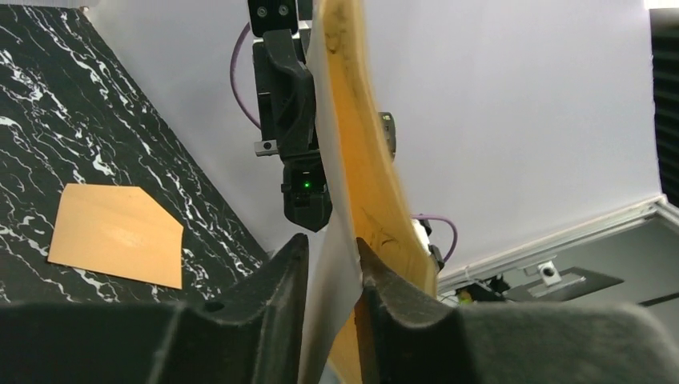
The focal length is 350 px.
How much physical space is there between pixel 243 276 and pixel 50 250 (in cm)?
51.6

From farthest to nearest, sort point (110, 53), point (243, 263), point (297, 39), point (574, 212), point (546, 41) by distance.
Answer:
1. point (574, 212)
2. point (110, 53)
3. point (546, 41)
4. point (297, 39)
5. point (243, 263)

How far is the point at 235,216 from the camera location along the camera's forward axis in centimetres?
89.0

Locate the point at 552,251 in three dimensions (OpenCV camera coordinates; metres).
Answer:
(0.566, 0.145, 0.884)

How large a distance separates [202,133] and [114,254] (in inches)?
15.55

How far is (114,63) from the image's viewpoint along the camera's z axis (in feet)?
2.393

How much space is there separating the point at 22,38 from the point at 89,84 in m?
0.108

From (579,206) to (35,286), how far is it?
1067 millimetres

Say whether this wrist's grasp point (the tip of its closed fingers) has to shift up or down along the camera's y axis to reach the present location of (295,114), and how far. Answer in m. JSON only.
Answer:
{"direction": "up", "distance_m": 0.074}

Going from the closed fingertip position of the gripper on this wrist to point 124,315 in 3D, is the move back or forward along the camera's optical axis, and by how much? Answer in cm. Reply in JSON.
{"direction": "back", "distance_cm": 10.8}

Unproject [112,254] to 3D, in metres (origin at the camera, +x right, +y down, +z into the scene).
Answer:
(-0.347, 0.092, 0.539)

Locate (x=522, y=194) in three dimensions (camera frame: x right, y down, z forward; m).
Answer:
(0.461, -0.001, 0.839)

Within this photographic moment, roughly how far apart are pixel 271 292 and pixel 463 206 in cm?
85.4

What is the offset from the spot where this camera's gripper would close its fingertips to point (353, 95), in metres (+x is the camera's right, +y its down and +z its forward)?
(0.010, -0.054, -0.023)

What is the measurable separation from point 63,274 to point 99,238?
0.077m

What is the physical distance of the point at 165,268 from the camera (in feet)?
2.029

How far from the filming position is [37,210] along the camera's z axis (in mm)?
470

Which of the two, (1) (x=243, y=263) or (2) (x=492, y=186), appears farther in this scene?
(2) (x=492, y=186)

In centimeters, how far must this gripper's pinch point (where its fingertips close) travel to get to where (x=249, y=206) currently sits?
80.5

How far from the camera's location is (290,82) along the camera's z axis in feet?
0.800

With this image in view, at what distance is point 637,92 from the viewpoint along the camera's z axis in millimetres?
690

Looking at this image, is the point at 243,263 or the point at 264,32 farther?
the point at 264,32

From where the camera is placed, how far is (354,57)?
125 millimetres

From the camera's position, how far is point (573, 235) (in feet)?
2.840

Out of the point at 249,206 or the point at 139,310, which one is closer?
the point at 139,310

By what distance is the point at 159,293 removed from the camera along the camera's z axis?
0.589 m

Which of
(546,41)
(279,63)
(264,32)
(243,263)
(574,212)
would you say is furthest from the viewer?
(574,212)
